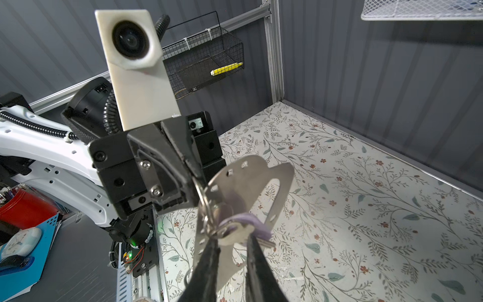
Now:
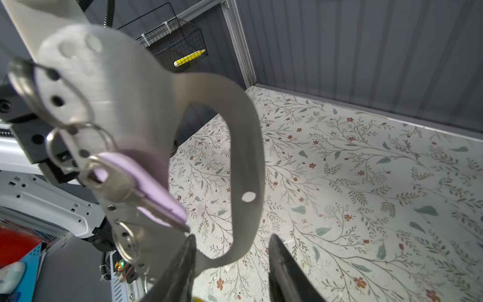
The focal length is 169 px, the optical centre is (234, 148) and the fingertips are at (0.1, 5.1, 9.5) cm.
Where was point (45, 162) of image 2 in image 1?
[120, 202]
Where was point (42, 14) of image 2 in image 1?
[134, 73]
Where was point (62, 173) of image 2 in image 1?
[129, 209]
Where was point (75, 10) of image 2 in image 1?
[161, 68]
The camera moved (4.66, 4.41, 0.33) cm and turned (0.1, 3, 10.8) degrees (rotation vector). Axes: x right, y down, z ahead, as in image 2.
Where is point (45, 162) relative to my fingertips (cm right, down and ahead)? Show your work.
Match in image 1: (120, 202)
Lens distortion: small
Without the rotation = (120, 202) rotated by (-0.1, -3, -10.8) degrees = (119, 226)
Parallax in x = 119 − 45 = 74 px
Pixels from centre = 119 − 234 = -115 px
Depth = (focal length × move right − pixels from centre × move ahead) ÷ parallax = (169 × 4.66 − (-115) × 0.33) ÷ 74 = (787.54 − (-37.95)) ÷ 74 = 825.49 ÷ 74 = 11.2 cm
Right of the camera = (x − centre x) × depth ÷ focal length = (45 − 234) × 11.2 ÷ 169 = -12.5 cm
Down from the camera = (y − centre y) × depth ÷ focal length = (162 − 148) × 11.2 ÷ 169 = 0.9 cm
From the fingertips = (right, down, depth) − fingertips = (-12.5, 0.9, 11.2) − (0.1, 5.1, 9.5) = (-12.6, -4.2, 1.7) cm
Between the fingers? no
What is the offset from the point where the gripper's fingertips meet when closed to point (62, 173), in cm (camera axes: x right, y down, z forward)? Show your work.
Match in image 1: (129, 209)
Lens distortion: small
Without the rotation = (129, 209) rotated by (-0.1, -3, -10.8) degrees = (130, 231)
Parallax in x = 130 − 62 = 68 px
Pixels from centre = 130 − 234 = -104 px
Depth = (focal length × move right − pixels from centre × move ahead) ÷ parallax = (169 × 4.66 − (-104) × 0.33) ÷ 68 = (787.54 − (-34.32)) ÷ 68 = 821.86 ÷ 68 = 12.1 cm
Right of the camera = (x − centre x) × depth ÷ focal length = (62 − 234) × 12.1 ÷ 169 = -12.3 cm
Down from the camera = (y − centre y) × depth ÷ focal length = (173 − 148) × 12.1 ÷ 169 = 1.8 cm
From the fingertips = (right, down, depth) − fingertips = (-12.3, 1.8, 12.1) − (0.1, 5.1, 9.5) = (-12.4, -3.3, 2.6) cm
Between the fingers? no
